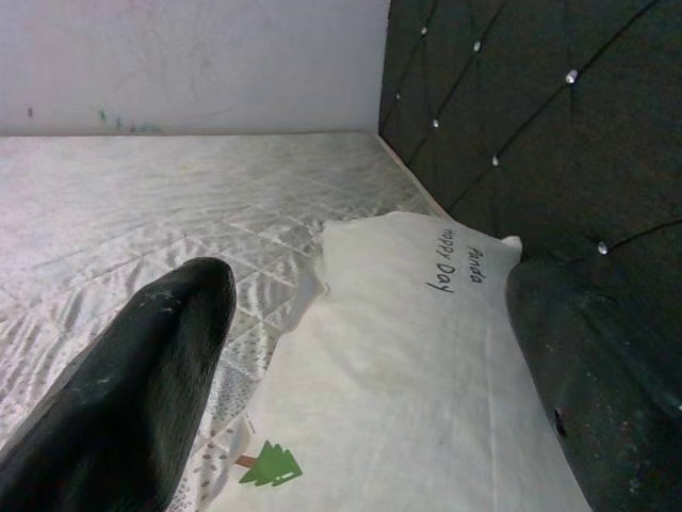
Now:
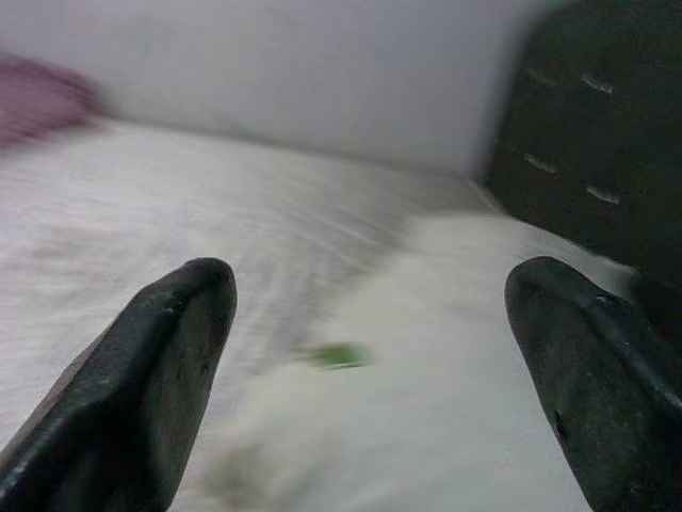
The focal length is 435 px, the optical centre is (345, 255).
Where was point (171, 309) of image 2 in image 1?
on the gripper
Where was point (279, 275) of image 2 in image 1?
hidden
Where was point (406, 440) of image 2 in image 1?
out of view
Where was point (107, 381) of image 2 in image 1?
on the gripper
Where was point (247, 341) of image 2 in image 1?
hidden
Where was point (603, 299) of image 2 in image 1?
on the gripper
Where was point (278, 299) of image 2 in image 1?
hidden
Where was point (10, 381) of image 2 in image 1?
out of view
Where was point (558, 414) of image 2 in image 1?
on the gripper
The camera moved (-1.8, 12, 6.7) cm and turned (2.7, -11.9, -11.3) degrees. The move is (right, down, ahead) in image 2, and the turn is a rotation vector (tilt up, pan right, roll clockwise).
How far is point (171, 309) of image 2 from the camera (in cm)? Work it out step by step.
In image 1: it moves with the camera, so can't triangulate
Depth ≈ 7.0 cm
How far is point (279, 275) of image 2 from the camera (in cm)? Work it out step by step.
In image 1: hidden, so can't triangulate
Depth ≈ 55.0 cm
